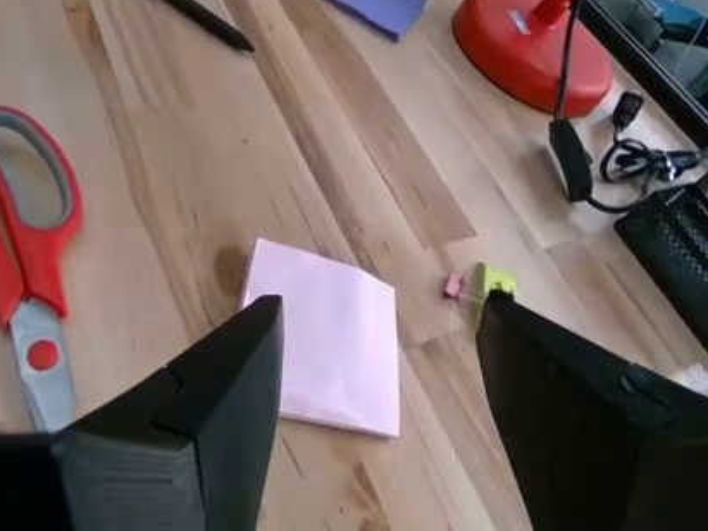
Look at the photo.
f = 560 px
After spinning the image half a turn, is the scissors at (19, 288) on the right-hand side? Yes.
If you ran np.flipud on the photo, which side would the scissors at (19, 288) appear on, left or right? Left.
